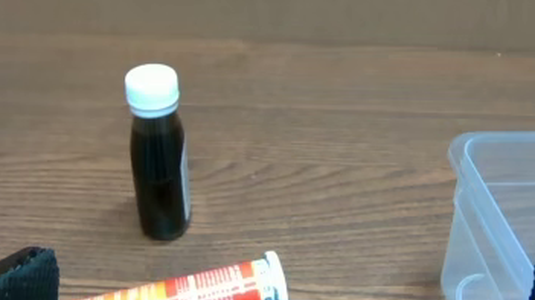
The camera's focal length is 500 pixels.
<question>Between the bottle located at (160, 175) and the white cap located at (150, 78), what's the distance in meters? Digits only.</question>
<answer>0.060</answer>
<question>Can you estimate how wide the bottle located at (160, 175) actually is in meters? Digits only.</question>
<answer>0.031</answer>
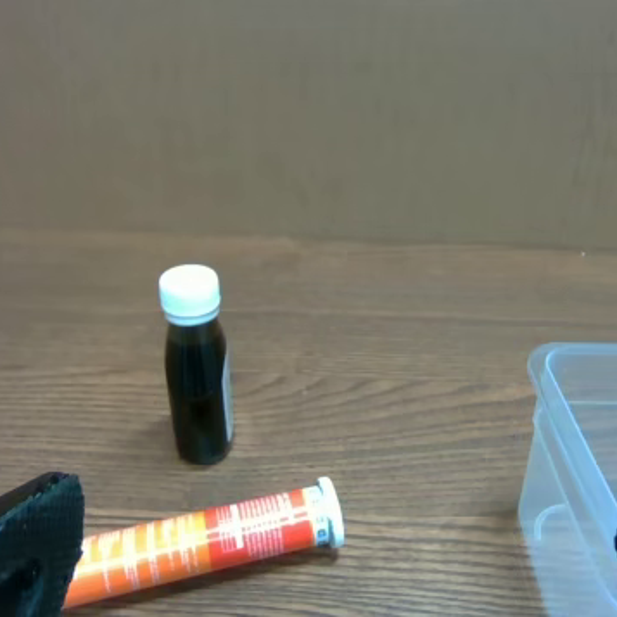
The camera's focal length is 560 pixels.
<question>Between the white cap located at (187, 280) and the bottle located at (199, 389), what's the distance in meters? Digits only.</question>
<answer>0.059</answer>
